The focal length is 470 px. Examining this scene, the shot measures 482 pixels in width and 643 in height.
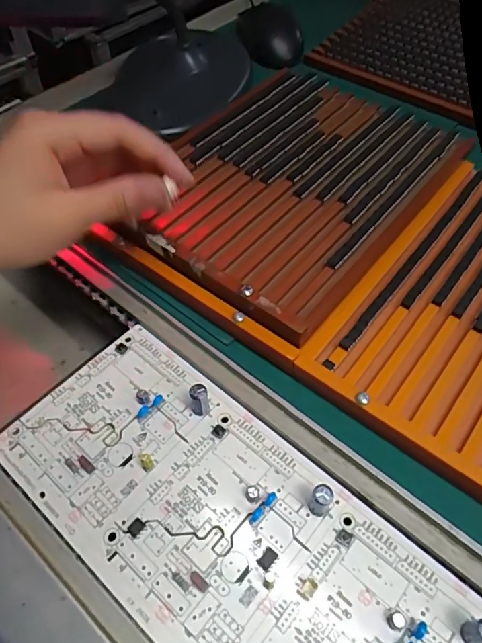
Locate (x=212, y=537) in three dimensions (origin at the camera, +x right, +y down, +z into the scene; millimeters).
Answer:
(-14, 108, 236)

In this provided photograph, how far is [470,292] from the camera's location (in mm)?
295

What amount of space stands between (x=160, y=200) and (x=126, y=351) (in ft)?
0.330

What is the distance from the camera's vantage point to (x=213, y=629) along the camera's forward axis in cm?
21.3

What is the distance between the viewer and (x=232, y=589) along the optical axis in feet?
0.730

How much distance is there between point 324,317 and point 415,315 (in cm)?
5.8

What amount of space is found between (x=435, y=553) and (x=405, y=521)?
0.019 m

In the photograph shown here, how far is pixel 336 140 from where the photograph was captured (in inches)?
14.27

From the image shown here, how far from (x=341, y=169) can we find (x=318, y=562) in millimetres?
254

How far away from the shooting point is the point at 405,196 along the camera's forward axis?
33.2cm

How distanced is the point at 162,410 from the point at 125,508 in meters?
0.056

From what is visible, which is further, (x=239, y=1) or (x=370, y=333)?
(x=239, y=1)

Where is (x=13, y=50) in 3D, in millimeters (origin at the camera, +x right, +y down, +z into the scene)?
(-277, -330, 579)

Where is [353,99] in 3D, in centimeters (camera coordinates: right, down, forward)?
(9.7, -19.1, 40.8)

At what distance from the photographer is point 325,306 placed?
28.2 centimetres

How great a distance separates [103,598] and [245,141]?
315mm

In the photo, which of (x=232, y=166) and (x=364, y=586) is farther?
(x=232, y=166)

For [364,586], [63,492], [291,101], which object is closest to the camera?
[364,586]

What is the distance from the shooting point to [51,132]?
0.220m

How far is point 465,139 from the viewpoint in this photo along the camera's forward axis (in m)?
0.366

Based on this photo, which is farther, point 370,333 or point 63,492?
point 370,333

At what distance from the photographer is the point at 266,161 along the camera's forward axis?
1.147 feet

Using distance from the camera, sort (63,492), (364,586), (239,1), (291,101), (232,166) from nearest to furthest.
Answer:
(364,586) < (63,492) < (232,166) < (291,101) < (239,1)
